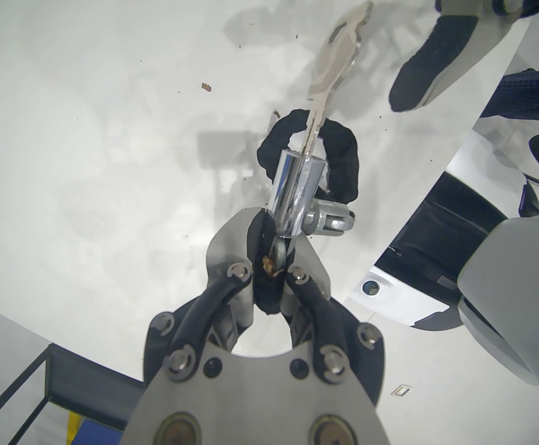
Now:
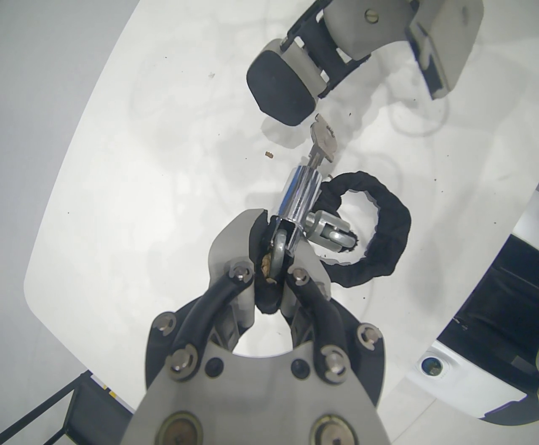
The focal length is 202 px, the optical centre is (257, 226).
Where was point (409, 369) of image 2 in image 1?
[352, 291]
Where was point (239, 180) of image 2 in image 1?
[175, 120]
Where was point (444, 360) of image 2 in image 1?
[381, 282]
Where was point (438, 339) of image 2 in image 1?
[375, 264]
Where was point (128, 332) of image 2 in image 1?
[81, 298]
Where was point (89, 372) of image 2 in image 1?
[57, 341]
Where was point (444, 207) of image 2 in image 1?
[387, 145]
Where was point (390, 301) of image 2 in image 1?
[334, 237]
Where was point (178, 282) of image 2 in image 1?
[124, 241]
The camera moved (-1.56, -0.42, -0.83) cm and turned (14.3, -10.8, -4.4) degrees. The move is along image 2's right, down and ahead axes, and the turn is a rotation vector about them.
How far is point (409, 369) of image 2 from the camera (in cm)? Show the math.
In image 1: (352, 291)
Lens distortion: too large to triangulate
Depth by eye ≈ 22.9 cm
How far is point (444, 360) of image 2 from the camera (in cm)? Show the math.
In image 1: (381, 282)
Lens distortion: too large to triangulate
Depth by eye ≈ 42.0 cm
